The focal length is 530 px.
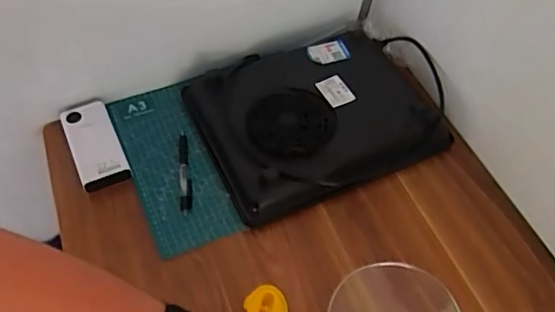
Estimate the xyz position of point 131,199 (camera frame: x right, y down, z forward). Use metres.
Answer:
(-0.212, 0.063, 0.769)

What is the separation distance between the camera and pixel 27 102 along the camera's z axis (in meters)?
0.788

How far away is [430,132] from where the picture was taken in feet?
2.483

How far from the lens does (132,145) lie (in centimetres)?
81.7

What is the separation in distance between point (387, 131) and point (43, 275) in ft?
1.726

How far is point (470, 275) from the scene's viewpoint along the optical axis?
66.8 centimetres

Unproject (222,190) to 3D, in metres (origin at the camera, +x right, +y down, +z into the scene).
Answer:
(-0.079, 0.050, 0.750)

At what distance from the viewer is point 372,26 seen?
0.917m

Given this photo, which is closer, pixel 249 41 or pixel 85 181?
pixel 85 181

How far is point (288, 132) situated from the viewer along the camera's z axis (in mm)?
757

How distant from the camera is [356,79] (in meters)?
0.824

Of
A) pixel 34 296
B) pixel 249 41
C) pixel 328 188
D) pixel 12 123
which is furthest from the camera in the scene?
pixel 249 41

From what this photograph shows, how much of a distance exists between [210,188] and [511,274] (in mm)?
419

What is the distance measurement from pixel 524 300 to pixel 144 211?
51.5 centimetres

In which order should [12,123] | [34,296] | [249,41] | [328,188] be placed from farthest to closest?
1. [249,41]
2. [12,123]
3. [328,188]
4. [34,296]

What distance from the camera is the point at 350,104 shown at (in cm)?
78.6

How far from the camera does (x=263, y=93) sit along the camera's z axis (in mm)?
804

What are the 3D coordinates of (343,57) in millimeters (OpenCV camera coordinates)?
(106, -159, 849)

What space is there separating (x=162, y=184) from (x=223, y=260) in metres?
0.148

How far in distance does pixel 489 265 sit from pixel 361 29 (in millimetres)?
462

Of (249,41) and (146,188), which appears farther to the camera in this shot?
(249,41)

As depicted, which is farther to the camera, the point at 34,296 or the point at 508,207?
the point at 508,207

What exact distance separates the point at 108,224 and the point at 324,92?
37.3 centimetres
